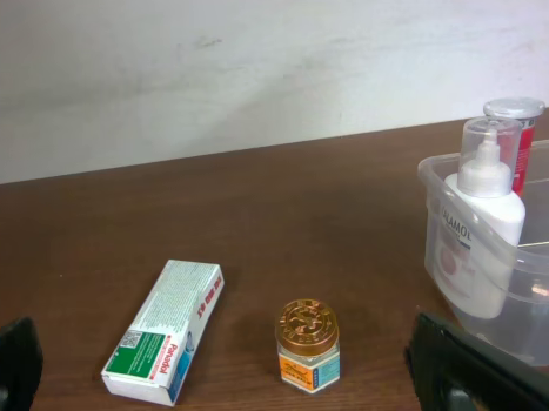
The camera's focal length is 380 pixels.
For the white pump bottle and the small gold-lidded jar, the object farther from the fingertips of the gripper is the white pump bottle.
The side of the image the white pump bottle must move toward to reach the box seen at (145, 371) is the left.
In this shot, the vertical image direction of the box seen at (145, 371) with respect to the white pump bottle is down.
